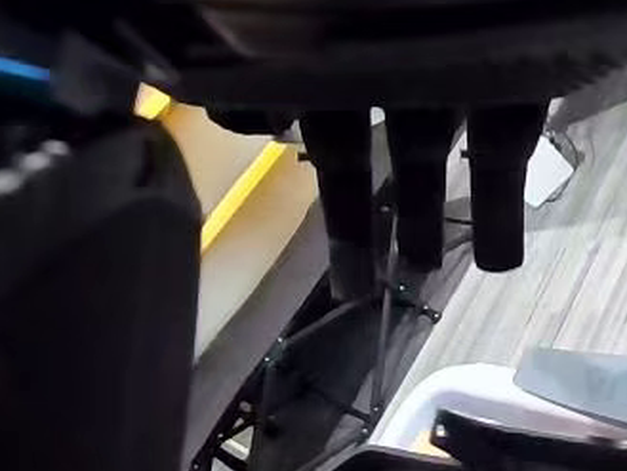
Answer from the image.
Q: The spot at pixel (485, 328) or the spot at pixel (248, 88): which one is nearer the camera?
A: Looks like the spot at pixel (248, 88).
Q: Which is nearer to the camera, would you say: the spot at pixel (526, 132) or the spot at pixel (138, 365)?
A: The spot at pixel (138, 365), by the look of it.
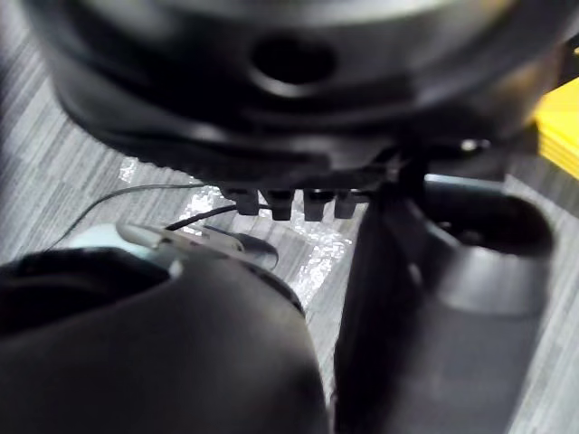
Q: The spot at pixel (255, 314) or the spot at pixel (22, 276): which one is nearer the camera?
A: Looks like the spot at pixel (22, 276).
Q: Which is nearer to the camera, would you say: the spot at pixel (422, 391) or the spot at pixel (13, 136)?
A: The spot at pixel (422, 391), by the look of it.
